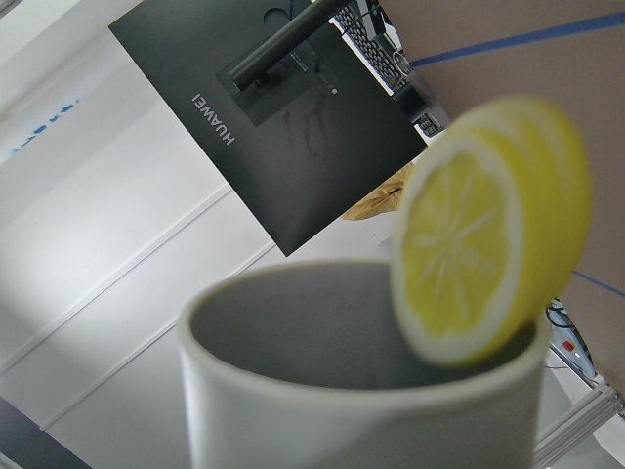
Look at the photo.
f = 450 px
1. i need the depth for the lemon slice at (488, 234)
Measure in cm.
14.9
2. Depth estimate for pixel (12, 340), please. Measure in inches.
102.4
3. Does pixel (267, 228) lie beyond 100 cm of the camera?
No.
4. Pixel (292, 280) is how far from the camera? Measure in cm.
12.8
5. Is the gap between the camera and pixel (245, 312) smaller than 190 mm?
Yes.
